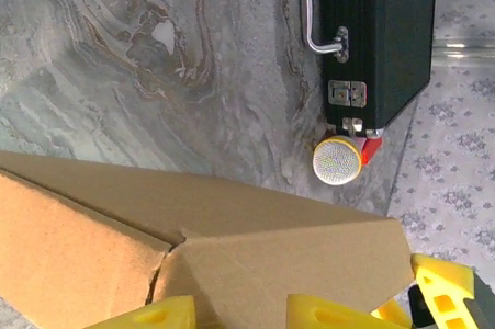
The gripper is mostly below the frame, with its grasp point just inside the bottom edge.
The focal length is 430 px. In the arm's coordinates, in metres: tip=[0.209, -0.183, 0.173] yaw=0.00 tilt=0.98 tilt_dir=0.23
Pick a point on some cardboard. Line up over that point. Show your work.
Cardboard: at (81, 242)
Going straight down, the gripper lands at: (110, 263)
Offset right in the picture: about -0.001 m
Offset up in the picture: about 0.004 m
Picture right, in the arm's axes = (cos(yaw), sin(yaw)) = (cos(0.00), sin(0.00)) = (1.000, 0.000)
Picture up, in the arm's axes = (-sin(yaw), cos(yaw)) = (0.000, 1.000)
Move = offset right * picture right + offset up * picture up = -0.001 * (1.000, 0.000) + 0.004 * (0.000, 1.000) = (-0.001, 0.004) m
New position = tip + move = (0.209, -0.183) + (-0.001, 0.004) = (0.208, -0.179) m
Length of the move = sqrt((-0.001)^2 + 0.004^2) = 0.004 m
Already lined up (within 0.02 m)? 0.004 < 0.02, so yes
